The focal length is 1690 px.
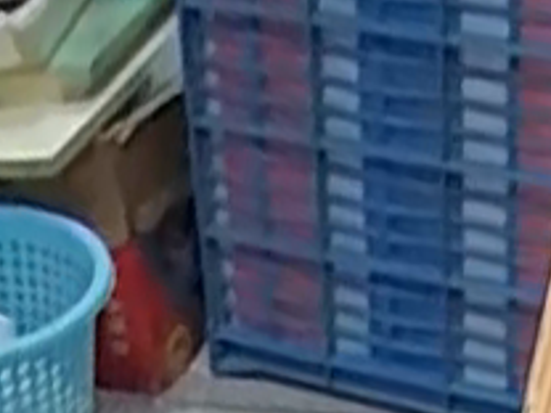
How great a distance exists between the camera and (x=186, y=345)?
1.97 meters

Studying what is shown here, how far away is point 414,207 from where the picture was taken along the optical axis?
1752mm

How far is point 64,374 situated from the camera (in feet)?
5.43

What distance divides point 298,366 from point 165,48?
1.264 ft

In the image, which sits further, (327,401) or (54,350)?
(327,401)

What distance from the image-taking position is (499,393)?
5.890 ft

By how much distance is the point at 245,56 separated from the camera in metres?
1.78

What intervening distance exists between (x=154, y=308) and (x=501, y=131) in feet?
1.55

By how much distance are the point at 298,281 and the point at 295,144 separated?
0.524ft

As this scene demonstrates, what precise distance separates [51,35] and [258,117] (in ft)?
0.94

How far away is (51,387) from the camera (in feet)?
5.37

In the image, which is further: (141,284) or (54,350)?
(141,284)

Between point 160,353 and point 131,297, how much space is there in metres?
0.09

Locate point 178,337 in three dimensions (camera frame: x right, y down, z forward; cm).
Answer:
(-10.9, 14.9, 194.8)

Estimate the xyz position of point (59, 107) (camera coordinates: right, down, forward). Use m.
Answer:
(-0.224, -0.104, 1.778)

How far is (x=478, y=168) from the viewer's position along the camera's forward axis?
170.3 centimetres

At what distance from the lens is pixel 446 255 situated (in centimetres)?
175.5

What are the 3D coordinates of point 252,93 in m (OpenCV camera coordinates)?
(-0.023, -0.118, 1.778)

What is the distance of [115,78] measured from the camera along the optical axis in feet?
6.24

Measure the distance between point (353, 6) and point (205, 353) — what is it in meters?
0.49

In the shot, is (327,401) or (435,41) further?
(327,401)
